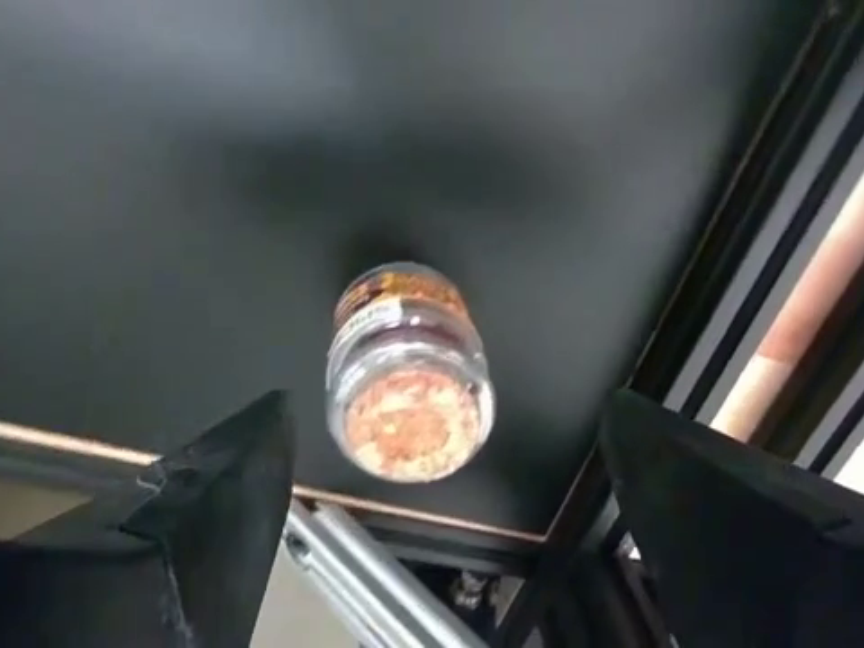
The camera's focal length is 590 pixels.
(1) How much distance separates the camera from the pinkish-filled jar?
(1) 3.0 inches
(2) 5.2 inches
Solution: 2
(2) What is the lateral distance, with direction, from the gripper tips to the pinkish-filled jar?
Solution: 0.4 inches to the left
